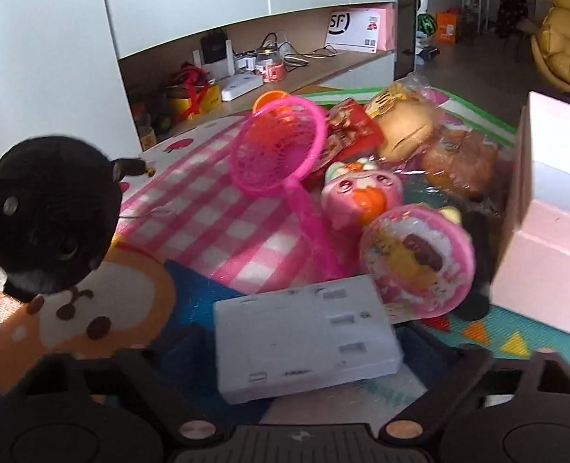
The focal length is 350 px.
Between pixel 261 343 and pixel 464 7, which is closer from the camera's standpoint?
pixel 261 343

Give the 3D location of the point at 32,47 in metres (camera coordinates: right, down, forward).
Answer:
(-0.529, -0.386, 0.511)

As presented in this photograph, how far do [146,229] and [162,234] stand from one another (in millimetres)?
15

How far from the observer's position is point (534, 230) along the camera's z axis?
0.416 feet

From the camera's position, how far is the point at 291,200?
214 millimetres

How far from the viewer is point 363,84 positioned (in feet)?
5.569

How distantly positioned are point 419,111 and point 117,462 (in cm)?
26.4

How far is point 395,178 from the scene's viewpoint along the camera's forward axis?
0.657ft

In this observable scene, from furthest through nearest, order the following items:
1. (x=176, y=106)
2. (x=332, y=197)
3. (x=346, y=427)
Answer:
1. (x=176, y=106)
2. (x=332, y=197)
3. (x=346, y=427)

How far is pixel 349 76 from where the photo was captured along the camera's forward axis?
5.089 ft

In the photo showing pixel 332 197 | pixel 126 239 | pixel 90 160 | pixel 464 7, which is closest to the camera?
pixel 90 160

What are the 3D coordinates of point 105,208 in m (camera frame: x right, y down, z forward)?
(-0.070, -0.009, 0.123)

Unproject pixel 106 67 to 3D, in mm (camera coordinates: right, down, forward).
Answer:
(-416, -381, 675)

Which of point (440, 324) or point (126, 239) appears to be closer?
point (440, 324)

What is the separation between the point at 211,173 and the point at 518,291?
0.237m

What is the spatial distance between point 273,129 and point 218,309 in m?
0.151

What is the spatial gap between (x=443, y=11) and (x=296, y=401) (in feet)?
14.628

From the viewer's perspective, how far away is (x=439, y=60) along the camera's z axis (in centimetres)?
252.2

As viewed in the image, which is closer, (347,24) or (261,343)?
(261,343)

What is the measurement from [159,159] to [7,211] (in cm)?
23.2

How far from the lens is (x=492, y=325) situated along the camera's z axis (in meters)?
0.153

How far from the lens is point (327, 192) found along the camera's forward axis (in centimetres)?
20.0

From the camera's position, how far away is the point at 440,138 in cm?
23.5
